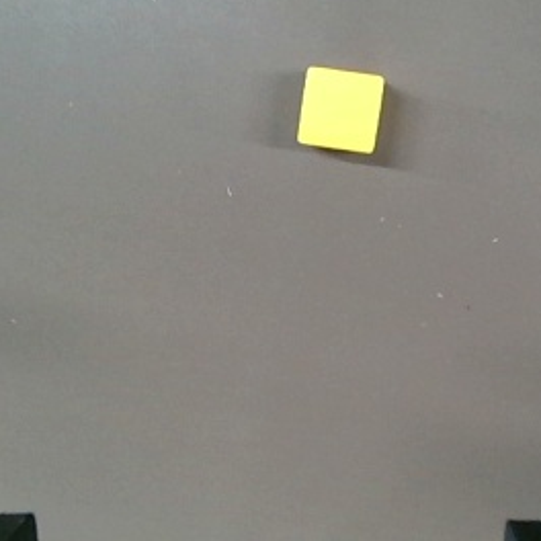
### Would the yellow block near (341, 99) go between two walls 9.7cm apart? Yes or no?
yes

